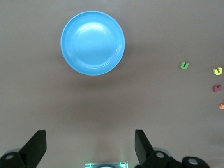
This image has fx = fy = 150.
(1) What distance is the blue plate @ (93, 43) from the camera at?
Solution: 479 millimetres.
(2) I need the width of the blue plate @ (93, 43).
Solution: 198 millimetres.
